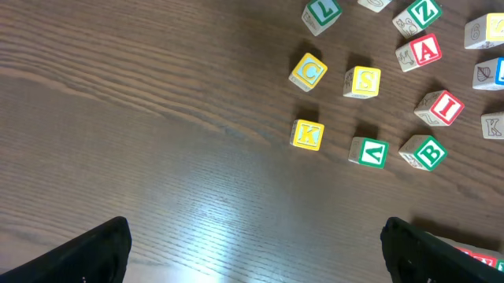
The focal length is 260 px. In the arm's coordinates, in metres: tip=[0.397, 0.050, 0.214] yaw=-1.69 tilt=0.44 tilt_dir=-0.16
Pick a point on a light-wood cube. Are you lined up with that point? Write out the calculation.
Light-wood cube: at (438, 110)
Going straight down, the gripper lands at: (249, 165)
Offset right in the picture ≈ 0.210 m
Offset up in the picture ≈ 0.069 m
Picture right, in the arm's axes = (cos(yaw), sin(yaw)) = (cos(-1.69), sin(-1.69)) = (-0.119, -0.993)
Picture up, in the arm's axes = (-sin(yaw), cos(yaw)) = (0.993, -0.119)
Move = offset right * picture right + offset up * picture up = 0.210 * (-0.119, -0.993) + 0.069 * (0.993, -0.119) = (0.044, -0.217) m
Goal = tip + move = (0.397, 0.050) + (0.044, -0.217) = (0.441, -0.167) m
Distance to move = sqrt(0.044^2 + (-0.217)^2) = 0.221 m
Lined up (within 0.02 m)? 0.221 >= 0.02, so no
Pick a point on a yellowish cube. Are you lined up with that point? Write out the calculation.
Yellowish cube: at (307, 133)
Going straight down, the gripper lands at: (249, 165)
Offset right in the picture ≈ 0.064 m
Offset up in the picture ≈ 0.041 m
Picture right, in the arm's axes = (cos(yaw), sin(yaw)) = (cos(-1.69), sin(-1.69)) = (-0.119, -0.993)
Picture up, in the arm's axes = (-sin(yaw), cos(yaw)) = (0.993, -0.119)
Move = offset right * picture right + offset up * picture up = 0.064 * (-0.119, -0.993) + 0.041 * (0.993, -0.119) = (0.033, -0.068) m
Goal = tip + move = (0.397, 0.050) + (0.033, -0.068) = (0.430, -0.018) m
Distance to move = sqrt(0.033^2 + (-0.068)^2) = 0.076 m
Lined up (within 0.02 m)? 0.076 >= 0.02, so no
